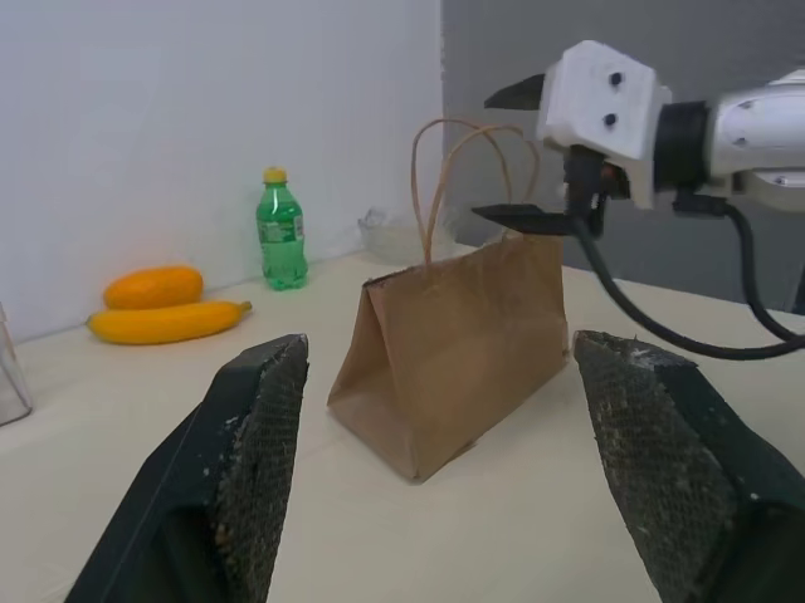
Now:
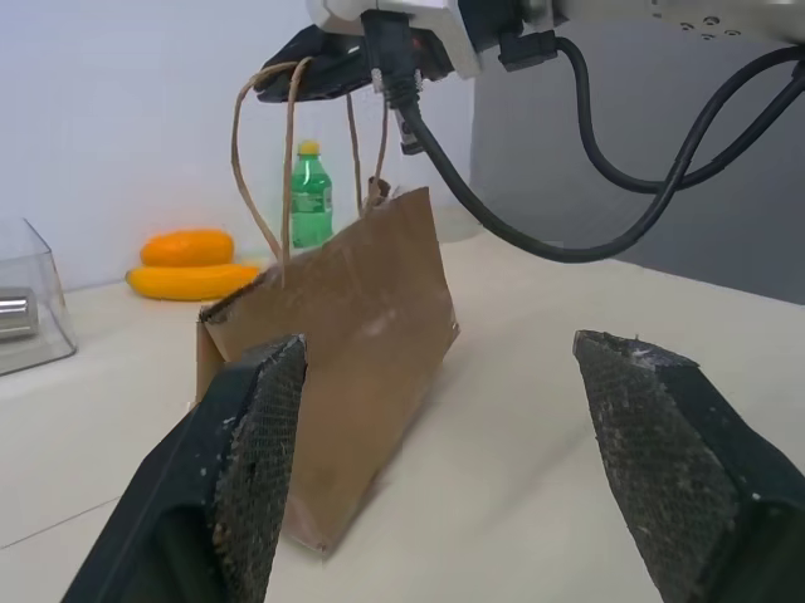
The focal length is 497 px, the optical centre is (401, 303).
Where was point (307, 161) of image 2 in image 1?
[275, 189]
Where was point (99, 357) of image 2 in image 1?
[59, 415]
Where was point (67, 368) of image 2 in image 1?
[24, 430]
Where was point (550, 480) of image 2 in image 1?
[554, 525]
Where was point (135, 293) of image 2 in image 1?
[97, 339]
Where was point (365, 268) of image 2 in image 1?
moved
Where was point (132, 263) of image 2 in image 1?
[94, 306]
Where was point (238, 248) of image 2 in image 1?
[207, 285]
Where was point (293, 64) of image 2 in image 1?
moved
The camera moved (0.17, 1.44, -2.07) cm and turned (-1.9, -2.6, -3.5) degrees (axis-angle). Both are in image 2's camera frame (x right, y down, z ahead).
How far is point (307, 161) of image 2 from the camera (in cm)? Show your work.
Same point in image 1: (275, 189)
Lens distortion: small
With the camera's turn undone = (275, 189) rotated by (1.9, 2.6, 3.5) degrees = (305, 166)
Parallax in y = 166 - 161 = 5 px, too small to triangulate
Estimated depth ≈ 67.0 cm
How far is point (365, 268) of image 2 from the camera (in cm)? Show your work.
Same point in image 1: it moved, so can't triangulate
Estimated depth ≈ 28.6 cm
